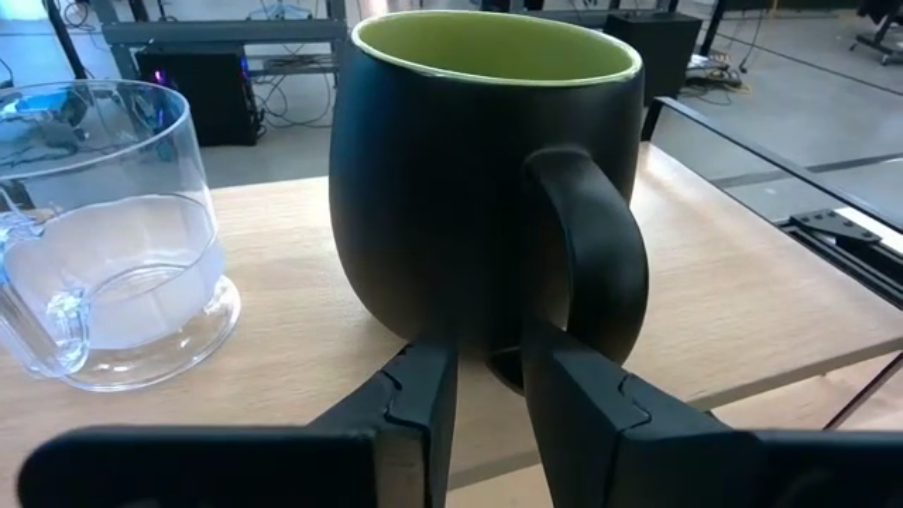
If only the left half of the picture were kept, would the cup be cropped out?
No.

A curtain drawn sideways across the camera's view hides the dark mug sooner than the cup. Was it drawn from the right or left?
Right.

Suppose the image is a map with north at the top. Is the dark mug north of the cup?
Yes.

